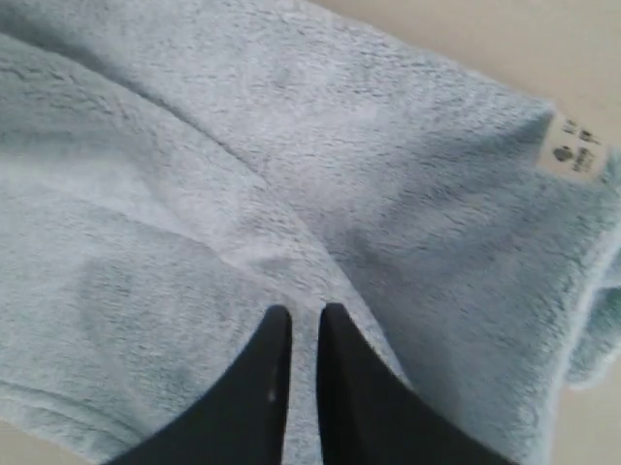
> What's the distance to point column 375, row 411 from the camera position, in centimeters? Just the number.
7.3
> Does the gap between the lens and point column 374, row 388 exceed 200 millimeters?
no
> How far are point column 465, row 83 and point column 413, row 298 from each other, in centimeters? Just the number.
9.6
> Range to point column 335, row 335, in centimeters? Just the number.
9.9
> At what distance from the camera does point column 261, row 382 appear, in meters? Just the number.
0.081
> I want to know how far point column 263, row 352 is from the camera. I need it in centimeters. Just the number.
9.1
